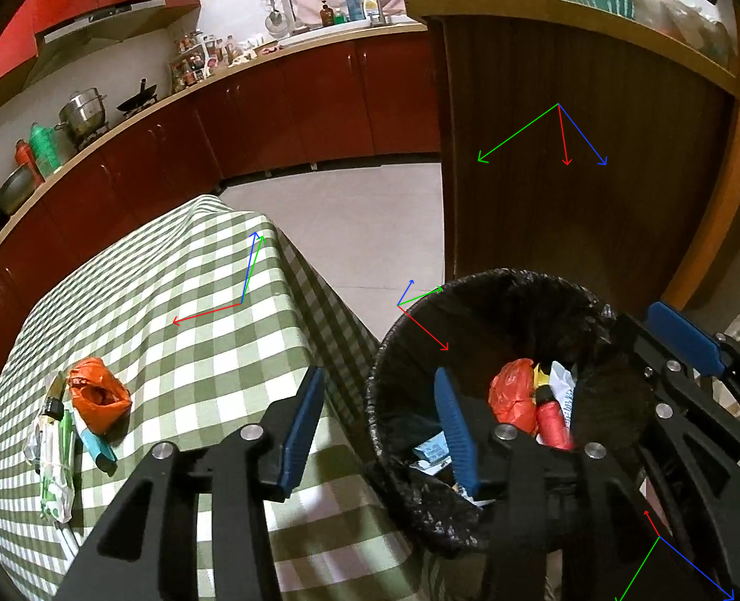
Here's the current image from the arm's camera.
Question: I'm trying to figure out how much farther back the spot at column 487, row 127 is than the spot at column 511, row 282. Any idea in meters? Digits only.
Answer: 0.131

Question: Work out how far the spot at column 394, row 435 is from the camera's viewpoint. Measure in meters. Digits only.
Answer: 0.200

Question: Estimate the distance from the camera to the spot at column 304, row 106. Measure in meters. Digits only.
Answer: 1.379

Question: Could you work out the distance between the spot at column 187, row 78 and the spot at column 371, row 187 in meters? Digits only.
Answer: 1.582

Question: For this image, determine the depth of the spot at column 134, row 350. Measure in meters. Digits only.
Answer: 0.180

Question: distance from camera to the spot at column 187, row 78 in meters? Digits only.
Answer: 1.427

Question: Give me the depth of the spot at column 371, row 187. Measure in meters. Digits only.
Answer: 1.474

